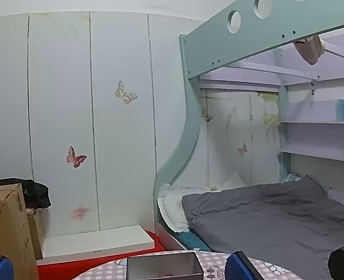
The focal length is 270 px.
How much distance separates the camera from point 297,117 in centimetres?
199.4

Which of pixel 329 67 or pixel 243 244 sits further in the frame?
pixel 329 67

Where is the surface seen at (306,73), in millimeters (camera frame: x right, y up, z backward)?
(979, 499, -1734)

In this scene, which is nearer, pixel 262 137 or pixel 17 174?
pixel 17 174

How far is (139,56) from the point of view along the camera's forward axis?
1699mm

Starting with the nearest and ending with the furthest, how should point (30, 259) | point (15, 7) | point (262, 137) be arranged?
point (30, 259), point (15, 7), point (262, 137)

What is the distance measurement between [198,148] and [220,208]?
48.5 centimetres

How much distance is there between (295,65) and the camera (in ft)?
6.446

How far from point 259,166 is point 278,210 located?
644 millimetres

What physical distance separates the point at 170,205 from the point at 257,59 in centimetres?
132.8

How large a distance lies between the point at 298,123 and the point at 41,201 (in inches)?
72.51

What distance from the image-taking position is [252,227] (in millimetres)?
1265

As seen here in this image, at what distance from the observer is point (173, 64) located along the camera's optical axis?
5.861ft

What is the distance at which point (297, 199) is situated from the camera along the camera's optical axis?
158.7 cm

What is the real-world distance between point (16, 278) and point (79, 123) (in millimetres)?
988

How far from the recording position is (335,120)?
5.130ft

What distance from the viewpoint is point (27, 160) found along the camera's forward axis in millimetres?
1432

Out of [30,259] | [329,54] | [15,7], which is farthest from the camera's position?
[329,54]

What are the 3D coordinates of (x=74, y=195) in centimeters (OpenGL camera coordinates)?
(-59.3, -33.8, -154.6)

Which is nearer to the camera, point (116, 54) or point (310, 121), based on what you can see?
point (116, 54)

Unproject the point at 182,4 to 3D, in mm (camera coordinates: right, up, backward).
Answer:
(116, 1008, -1841)

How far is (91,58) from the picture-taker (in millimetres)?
1577

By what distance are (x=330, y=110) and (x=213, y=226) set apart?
3.853 feet
